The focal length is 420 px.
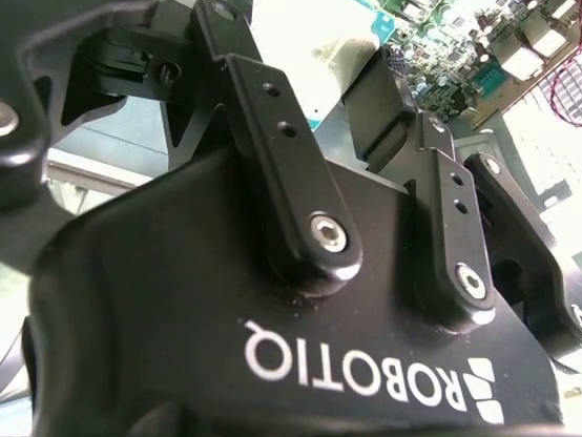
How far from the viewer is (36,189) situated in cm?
7.0

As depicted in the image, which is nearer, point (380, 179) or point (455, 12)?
point (380, 179)

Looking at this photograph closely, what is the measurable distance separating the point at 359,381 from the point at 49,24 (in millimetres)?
88

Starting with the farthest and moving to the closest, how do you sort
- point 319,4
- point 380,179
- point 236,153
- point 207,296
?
point 319,4
point 380,179
point 236,153
point 207,296

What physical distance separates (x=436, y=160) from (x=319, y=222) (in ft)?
0.174

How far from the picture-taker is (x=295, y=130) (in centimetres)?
8.7

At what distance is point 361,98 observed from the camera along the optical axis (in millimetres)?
159

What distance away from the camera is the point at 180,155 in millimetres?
116

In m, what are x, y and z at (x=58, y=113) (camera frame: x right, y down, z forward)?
(-0.055, -0.025, 0.099)

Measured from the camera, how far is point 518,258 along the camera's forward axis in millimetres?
117

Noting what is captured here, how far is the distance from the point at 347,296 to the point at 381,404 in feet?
0.061

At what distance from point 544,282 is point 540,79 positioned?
224 mm

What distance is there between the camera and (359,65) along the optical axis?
16.0cm

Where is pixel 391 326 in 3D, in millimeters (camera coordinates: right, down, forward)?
(18, 20, 75)

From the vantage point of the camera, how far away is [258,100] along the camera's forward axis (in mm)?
87

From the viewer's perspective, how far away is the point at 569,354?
9.8 cm

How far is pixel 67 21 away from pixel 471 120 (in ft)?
0.990

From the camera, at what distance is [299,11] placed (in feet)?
0.462

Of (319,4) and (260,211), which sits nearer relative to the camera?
(260,211)

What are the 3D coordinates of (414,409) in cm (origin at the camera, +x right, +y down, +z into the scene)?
(2.0, 3.1, 6.7)

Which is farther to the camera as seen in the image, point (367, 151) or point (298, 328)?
point (367, 151)

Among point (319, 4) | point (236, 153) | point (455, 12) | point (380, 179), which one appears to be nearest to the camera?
point (236, 153)

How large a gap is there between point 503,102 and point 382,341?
28.7 centimetres
